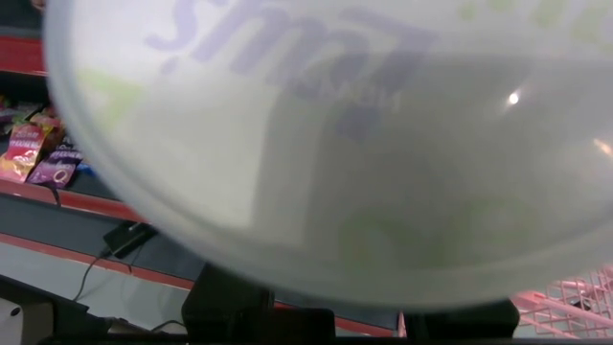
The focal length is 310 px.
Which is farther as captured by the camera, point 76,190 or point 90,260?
point 90,260

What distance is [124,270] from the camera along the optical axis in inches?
42.03

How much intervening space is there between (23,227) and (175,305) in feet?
2.078

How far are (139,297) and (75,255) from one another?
0.885 ft

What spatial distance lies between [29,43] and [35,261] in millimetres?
1142

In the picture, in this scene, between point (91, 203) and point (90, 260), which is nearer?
point (91, 203)

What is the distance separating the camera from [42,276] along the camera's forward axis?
1.117m

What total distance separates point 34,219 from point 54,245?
15.0cm

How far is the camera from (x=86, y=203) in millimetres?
739

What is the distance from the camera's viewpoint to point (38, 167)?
0.781 metres

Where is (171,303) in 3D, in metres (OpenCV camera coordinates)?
(-0.454, 0.450, 1.073)

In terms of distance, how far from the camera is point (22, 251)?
116.8 cm

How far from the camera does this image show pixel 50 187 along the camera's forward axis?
751 millimetres

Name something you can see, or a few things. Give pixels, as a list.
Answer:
- pale round lid (326, 144)

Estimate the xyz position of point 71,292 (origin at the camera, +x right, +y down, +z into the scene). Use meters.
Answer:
(-0.812, 0.420, 1.089)

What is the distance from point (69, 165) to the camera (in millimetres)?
772

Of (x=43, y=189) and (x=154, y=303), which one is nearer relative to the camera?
(x=43, y=189)

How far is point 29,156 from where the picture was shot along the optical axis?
0.798 meters
